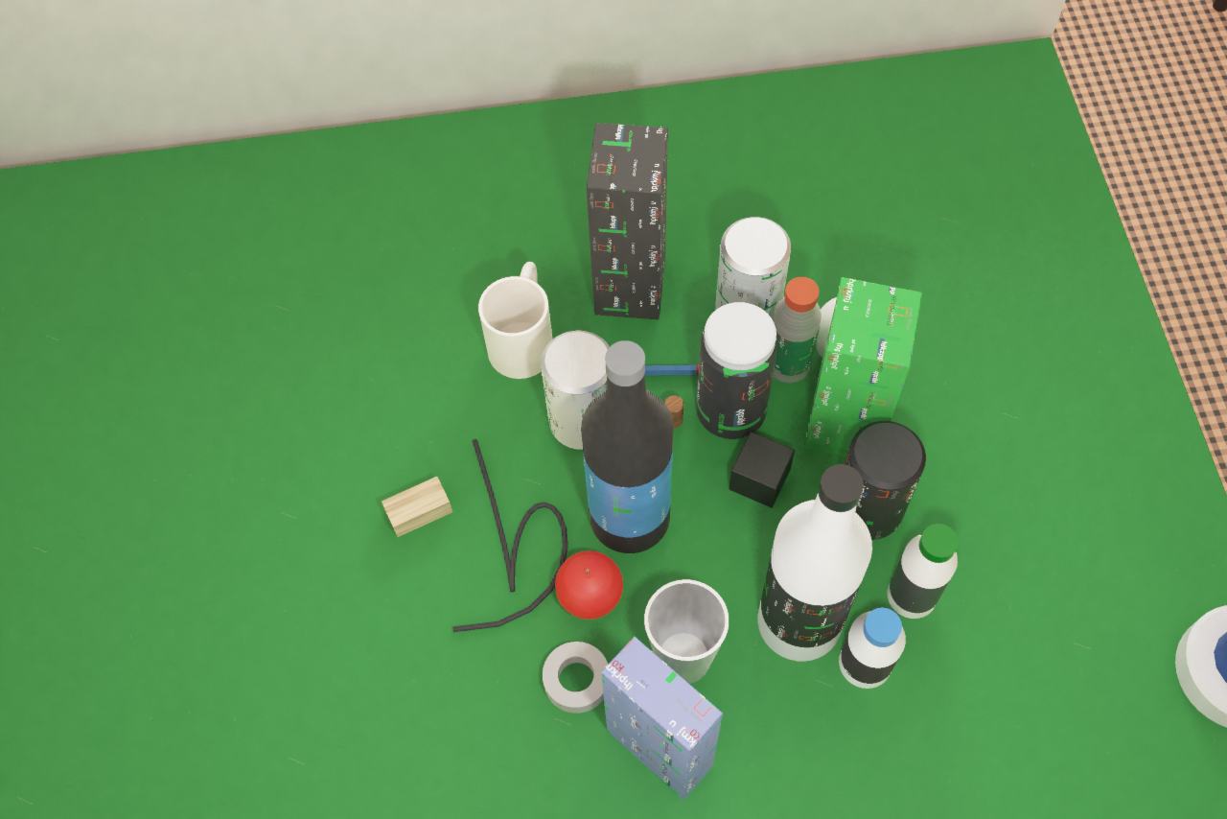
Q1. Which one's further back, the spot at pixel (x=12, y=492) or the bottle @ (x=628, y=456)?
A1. spot at pixel (x=12, y=492)

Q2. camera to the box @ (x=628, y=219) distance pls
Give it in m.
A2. 1.22

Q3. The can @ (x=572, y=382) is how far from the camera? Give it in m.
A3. 1.20

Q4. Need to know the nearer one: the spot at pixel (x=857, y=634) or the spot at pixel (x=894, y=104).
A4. spot at pixel (x=857, y=634)

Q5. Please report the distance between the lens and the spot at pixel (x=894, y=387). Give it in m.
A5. 1.16

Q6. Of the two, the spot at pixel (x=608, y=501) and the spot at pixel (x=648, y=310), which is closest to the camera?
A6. spot at pixel (x=608, y=501)

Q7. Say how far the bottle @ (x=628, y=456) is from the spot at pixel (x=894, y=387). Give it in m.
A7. 0.25

